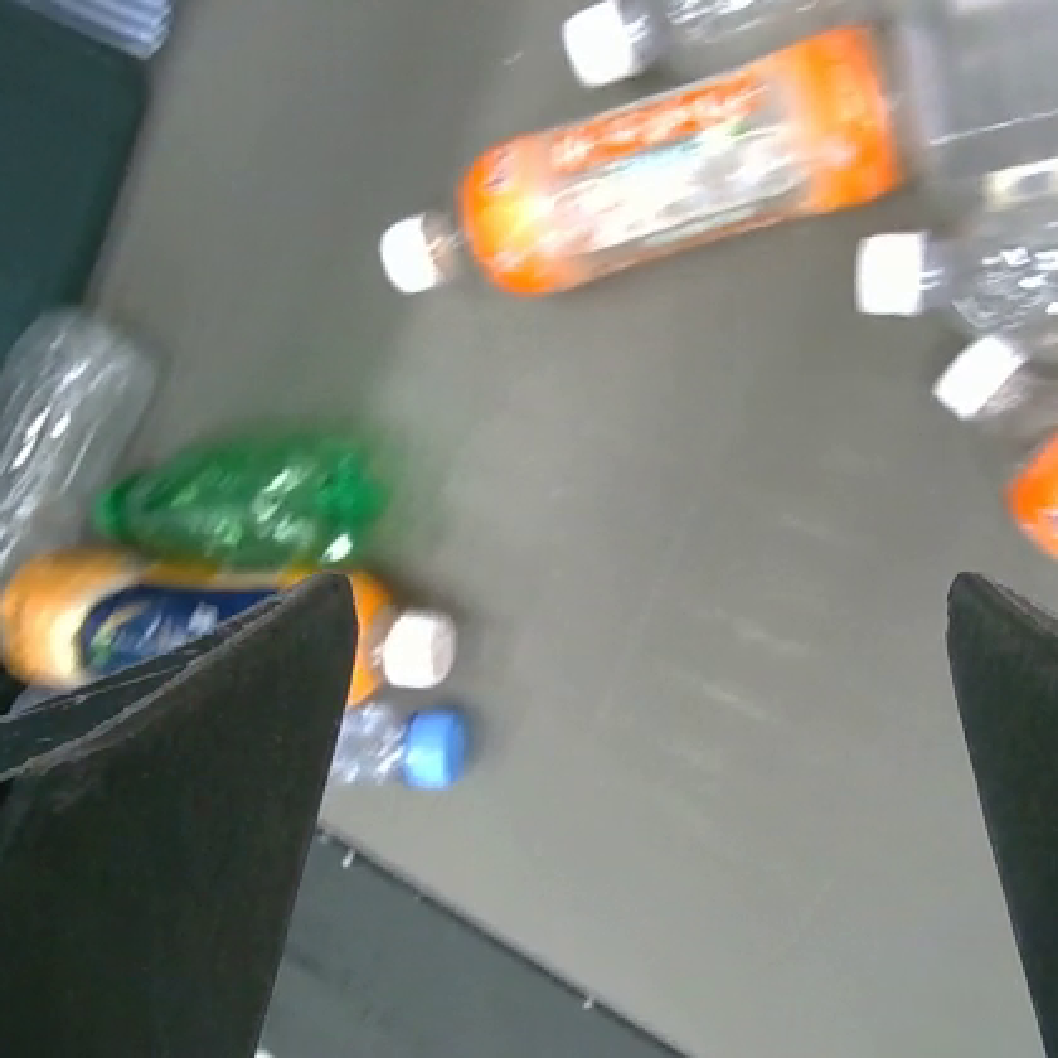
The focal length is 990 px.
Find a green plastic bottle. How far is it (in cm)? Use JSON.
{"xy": [240, 502], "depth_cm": 43.2}
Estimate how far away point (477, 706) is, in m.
0.458
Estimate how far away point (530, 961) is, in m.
0.450
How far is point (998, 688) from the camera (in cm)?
12.6
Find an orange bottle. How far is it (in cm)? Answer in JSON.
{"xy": [762, 144], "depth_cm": 36.5}
